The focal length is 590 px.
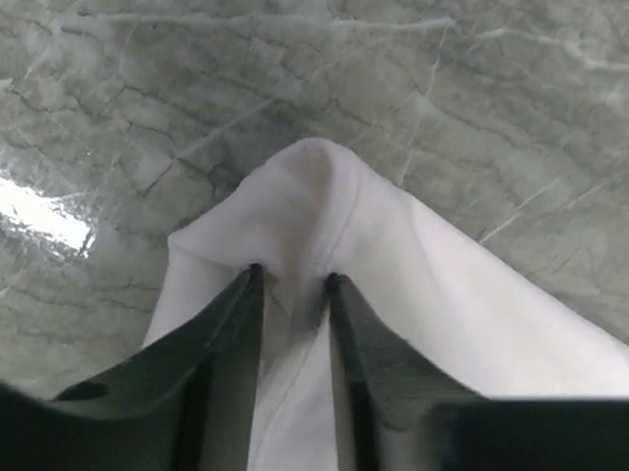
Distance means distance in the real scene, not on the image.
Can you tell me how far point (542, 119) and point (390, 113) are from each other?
44mm

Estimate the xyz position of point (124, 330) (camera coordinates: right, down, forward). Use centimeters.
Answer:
(-5.0, 2.5, 15.5)

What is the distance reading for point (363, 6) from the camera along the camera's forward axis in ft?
0.461

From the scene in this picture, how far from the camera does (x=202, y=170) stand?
14.6 centimetres

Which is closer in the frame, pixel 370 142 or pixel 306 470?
pixel 370 142

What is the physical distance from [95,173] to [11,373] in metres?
0.058

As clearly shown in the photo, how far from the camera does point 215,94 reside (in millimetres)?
140

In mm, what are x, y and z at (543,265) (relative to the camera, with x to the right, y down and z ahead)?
(69, 9, 177)

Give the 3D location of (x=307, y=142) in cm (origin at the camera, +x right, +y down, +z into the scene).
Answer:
(-0.2, -2.4, 14.8)

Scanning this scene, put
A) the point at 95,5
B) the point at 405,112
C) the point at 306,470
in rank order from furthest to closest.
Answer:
the point at 306,470
the point at 405,112
the point at 95,5

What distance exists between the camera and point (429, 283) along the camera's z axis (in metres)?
0.165

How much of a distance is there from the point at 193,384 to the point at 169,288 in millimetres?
74

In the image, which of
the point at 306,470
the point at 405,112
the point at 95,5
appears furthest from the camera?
the point at 306,470

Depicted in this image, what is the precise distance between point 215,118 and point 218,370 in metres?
0.067

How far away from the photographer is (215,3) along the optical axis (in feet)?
0.438

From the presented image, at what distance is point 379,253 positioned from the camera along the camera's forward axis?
0.520 ft

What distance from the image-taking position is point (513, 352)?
0.180 metres

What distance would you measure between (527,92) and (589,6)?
0.089 ft

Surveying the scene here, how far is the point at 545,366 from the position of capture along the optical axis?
0.604 feet

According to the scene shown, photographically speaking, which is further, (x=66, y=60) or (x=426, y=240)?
(x=426, y=240)

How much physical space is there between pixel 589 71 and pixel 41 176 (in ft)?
0.474

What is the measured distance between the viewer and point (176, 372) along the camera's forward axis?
84 millimetres

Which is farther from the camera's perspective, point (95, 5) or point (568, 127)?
point (568, 127)
